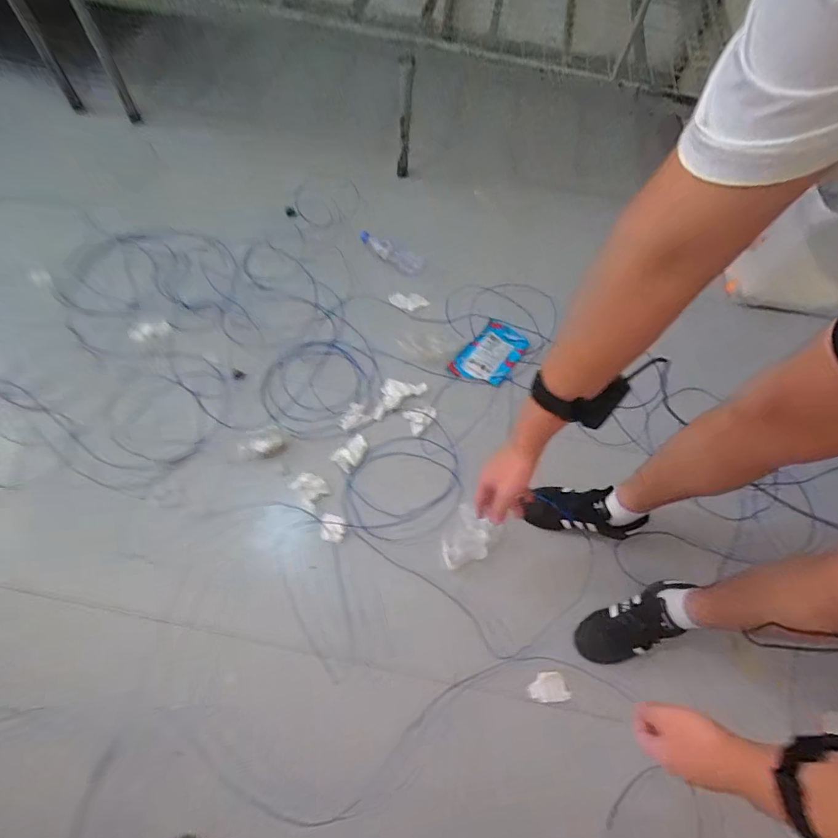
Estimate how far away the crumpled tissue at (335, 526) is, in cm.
94.1
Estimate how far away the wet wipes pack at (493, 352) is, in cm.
119.7
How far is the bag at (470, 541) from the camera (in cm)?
96.4
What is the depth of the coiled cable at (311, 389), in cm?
111.4
